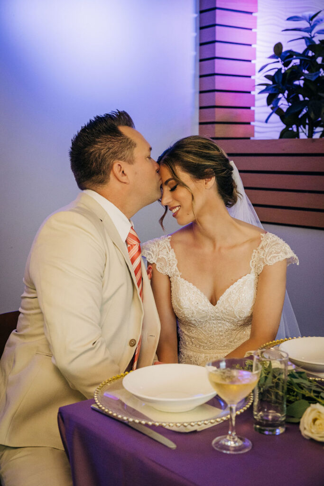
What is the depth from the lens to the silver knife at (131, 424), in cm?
114.6
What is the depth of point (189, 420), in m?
1.220
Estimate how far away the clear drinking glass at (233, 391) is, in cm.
109.5
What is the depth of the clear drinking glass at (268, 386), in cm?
118.0
